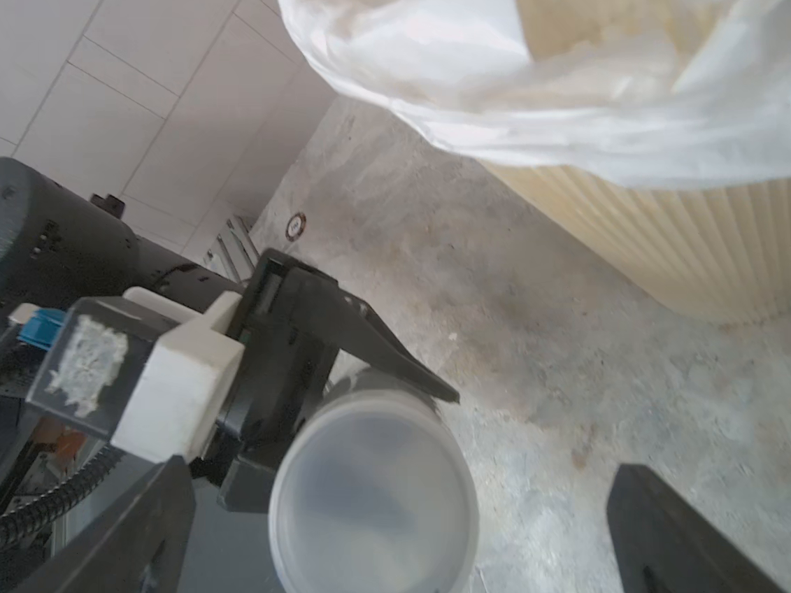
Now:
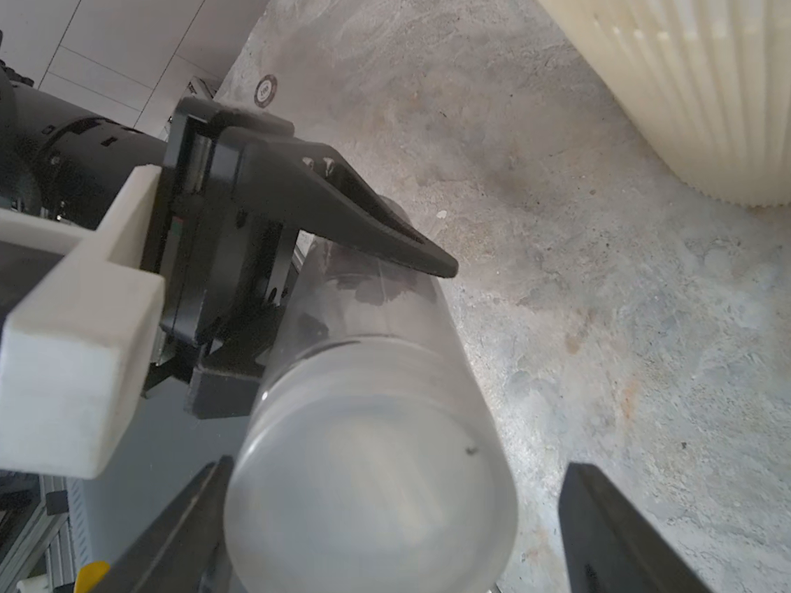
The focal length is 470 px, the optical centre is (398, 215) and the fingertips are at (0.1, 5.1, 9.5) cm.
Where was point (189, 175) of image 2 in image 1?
[261, 300]
